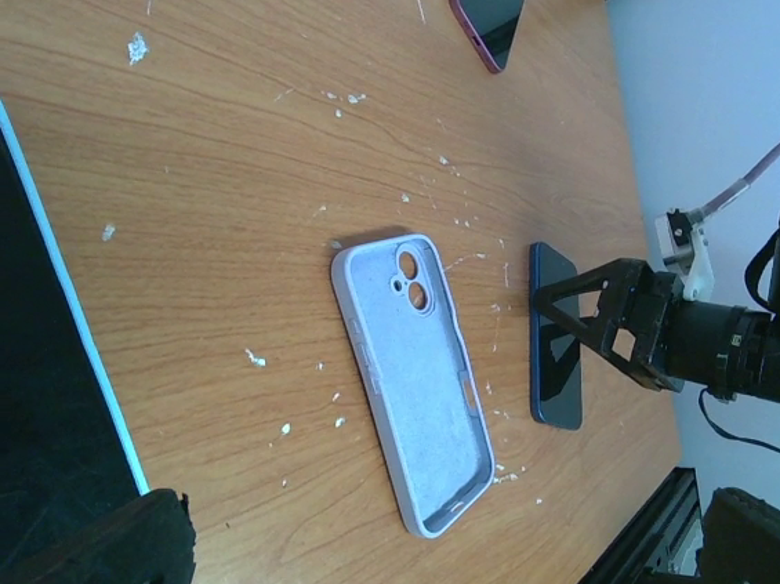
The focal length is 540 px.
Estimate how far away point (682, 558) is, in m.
0.650
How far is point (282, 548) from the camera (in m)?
0.212
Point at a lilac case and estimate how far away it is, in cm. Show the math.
Location: (409, 351)
Endpoints: (378, 242), (459, 516)
Size in pixels = √((459 − 378)² + (516 − 242)²) = 286 px
Real size ≈ 15.1 cm
Depth = focal length × real size / size in pixels = 540 × 15.1 / 286 = 28.5 cm
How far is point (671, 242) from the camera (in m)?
0.390
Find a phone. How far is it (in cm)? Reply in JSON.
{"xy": [489, 15], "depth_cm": 42.3}
